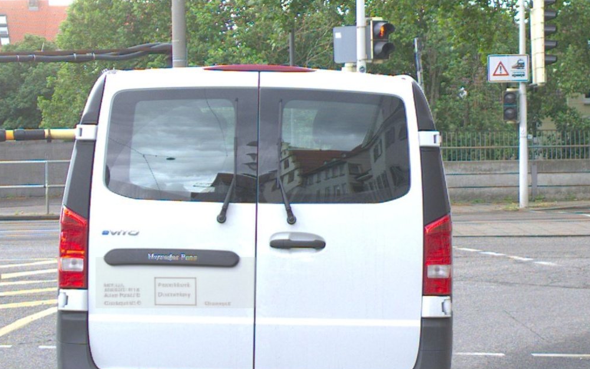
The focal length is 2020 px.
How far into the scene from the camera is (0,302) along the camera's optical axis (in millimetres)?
17814

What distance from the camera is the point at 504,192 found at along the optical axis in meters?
38.8

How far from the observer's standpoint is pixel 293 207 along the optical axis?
888 centimetres

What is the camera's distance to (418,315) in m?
8.78

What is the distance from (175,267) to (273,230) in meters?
0.46

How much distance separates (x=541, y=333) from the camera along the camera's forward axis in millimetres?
16133

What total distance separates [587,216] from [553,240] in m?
5.70

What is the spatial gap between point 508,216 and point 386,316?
2374 cm

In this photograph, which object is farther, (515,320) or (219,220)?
(515,320)

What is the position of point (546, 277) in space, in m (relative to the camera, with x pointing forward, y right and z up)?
(21.36, 2.65, -0.97)

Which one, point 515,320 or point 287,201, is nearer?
point 287,201

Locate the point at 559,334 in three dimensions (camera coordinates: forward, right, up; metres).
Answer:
(16.16, 2.11, -1.19)

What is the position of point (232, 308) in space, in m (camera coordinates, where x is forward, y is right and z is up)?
(8.79, -0.27, -0.54)

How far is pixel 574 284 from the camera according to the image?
20.8 m

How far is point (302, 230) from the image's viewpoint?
8.79 m

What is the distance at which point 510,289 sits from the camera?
1993 centimetres

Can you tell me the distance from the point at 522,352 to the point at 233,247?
6405mm

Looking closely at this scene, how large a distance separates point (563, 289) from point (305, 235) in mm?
11603

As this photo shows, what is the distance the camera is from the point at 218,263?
8.67m

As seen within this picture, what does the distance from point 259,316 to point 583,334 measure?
25.4ft

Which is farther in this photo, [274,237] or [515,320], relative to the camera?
[515,320]
